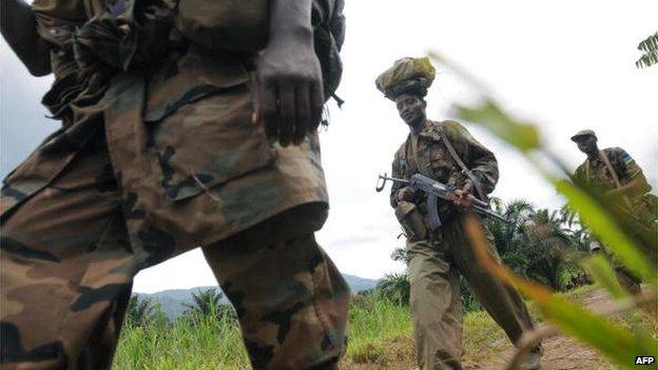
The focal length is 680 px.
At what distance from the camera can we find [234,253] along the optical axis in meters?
1.34

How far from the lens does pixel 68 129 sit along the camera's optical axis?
1.35 m

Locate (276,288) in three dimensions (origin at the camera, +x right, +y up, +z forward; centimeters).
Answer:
(-10, -21, 135)

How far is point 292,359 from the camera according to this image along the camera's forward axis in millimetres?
1355

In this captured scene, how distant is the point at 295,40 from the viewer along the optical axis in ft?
4.16

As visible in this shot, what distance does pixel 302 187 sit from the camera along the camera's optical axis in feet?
4.37

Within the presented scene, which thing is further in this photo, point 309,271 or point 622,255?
point 309,271

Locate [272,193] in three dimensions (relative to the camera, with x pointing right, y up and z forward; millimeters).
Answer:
(-109, -16, 1301)

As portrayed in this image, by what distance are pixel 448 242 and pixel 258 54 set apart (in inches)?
109

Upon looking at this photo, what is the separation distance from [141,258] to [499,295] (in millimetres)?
2930

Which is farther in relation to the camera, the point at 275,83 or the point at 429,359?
the point at 429,359

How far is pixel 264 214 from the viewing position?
4.22 feet

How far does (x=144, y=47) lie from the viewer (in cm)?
136

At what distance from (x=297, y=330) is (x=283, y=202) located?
26 cm

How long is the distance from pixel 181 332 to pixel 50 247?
3.99 m

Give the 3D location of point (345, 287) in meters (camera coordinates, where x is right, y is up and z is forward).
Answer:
(0.04, -0.23, 1.49)

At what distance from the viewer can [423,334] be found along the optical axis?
3461 millimetres

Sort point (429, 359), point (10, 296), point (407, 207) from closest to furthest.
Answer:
point (10, 296), point (429, 359), point (407, 207)

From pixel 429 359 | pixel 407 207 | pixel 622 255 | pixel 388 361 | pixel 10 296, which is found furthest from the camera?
pixel 388 361

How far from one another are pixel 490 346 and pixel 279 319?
4.74 meters

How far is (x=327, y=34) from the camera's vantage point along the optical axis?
1557 mm

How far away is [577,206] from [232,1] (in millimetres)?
1122
